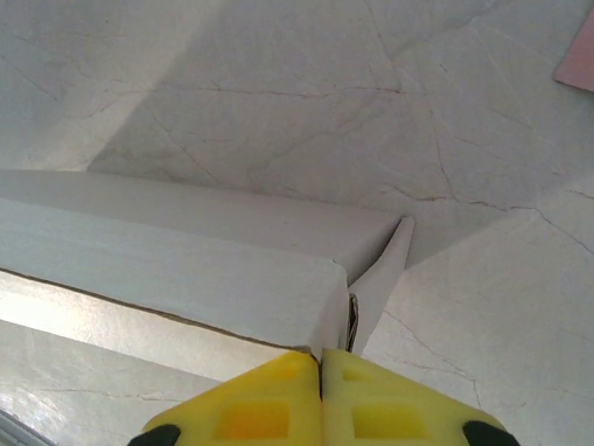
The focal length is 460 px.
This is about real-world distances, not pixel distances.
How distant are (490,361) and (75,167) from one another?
260mm

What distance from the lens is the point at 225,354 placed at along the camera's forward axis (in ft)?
0.340

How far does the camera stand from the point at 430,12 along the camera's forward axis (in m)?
0.207

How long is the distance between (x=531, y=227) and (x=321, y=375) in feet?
0.527

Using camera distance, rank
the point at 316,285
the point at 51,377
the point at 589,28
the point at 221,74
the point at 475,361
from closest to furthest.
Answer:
the point at 316,285 → the point at 589,28 → the point at 475,361 → the point at 221,74 → the point at 51,377

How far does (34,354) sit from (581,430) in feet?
1.058

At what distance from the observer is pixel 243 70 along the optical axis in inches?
9.52

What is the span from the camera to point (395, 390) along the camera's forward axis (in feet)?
0.242

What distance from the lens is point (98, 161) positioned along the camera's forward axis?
28.0 cm

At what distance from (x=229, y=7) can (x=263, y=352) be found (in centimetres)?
20.4

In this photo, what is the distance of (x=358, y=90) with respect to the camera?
0.729 ft

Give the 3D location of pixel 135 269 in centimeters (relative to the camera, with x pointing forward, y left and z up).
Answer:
(12.8, 4.4, -1.3)

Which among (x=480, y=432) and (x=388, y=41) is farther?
(x=388, y=41)

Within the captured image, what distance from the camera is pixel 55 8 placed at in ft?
0.916

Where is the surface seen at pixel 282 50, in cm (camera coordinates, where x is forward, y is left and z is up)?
(23.3, 0.7, 8.9)

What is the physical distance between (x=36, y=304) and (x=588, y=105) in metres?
0.218

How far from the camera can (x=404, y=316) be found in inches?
8.93

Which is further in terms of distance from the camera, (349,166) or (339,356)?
(349,166)

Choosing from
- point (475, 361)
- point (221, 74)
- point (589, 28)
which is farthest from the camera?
point (221, 74)

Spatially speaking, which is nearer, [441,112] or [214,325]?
[214,325]

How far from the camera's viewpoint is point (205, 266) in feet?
0.421

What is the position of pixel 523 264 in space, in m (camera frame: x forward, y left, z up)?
(0.206, -0.103, -0.019)
